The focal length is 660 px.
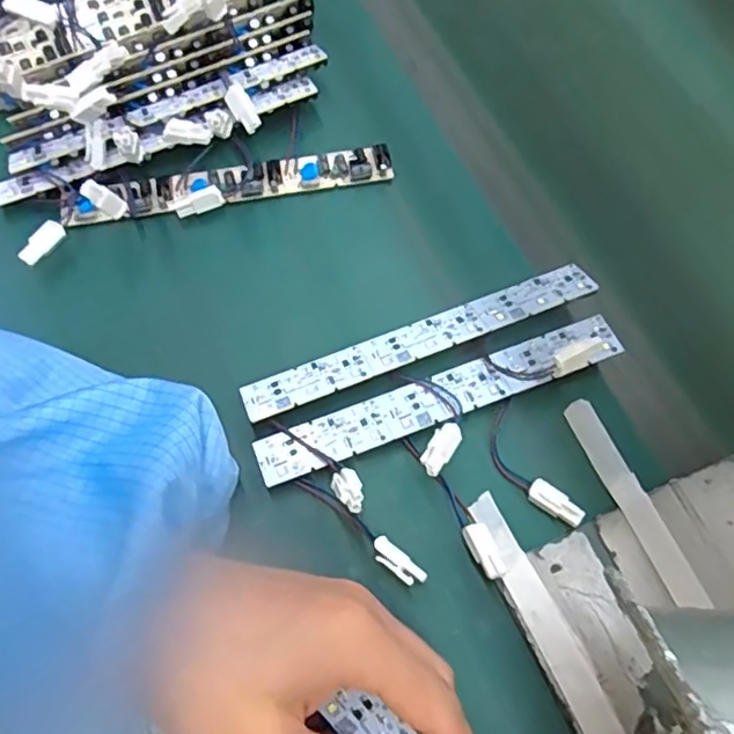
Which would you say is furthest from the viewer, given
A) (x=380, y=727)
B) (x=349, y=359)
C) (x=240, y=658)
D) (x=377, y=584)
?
(x=349, y=359)

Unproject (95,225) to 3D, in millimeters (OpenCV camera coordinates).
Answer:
(-155, -81, 377)

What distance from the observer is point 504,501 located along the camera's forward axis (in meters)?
0.319

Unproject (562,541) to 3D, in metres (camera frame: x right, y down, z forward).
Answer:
(0.091, 0.082, 0.309)

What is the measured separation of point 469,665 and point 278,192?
0.885ft

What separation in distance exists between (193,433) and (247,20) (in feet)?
0.948

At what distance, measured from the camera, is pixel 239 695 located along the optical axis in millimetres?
223

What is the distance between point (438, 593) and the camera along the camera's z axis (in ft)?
0.985

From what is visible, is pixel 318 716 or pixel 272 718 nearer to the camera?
pixel 272 718

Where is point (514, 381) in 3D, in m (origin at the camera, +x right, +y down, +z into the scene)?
(0.074, 0.007, 0.332)

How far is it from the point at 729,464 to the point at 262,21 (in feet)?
1.230

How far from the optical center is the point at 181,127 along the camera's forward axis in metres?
0.351

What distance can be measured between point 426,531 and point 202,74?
297mm

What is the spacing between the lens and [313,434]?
0.321 metres

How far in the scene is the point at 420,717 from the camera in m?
0.235

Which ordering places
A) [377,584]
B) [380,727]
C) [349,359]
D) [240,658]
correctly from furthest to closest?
[349,359]
[377,584]
[380,727]
[240,658]

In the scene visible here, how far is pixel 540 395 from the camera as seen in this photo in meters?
0.340

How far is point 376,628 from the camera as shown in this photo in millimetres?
237

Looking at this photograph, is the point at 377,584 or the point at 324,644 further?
the point at 377,584

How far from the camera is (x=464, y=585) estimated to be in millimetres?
302

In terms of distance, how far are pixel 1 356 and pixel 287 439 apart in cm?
13.7

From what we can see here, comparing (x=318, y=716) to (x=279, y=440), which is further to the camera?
(x=279, y=440)

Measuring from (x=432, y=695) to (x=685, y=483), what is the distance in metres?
0.169
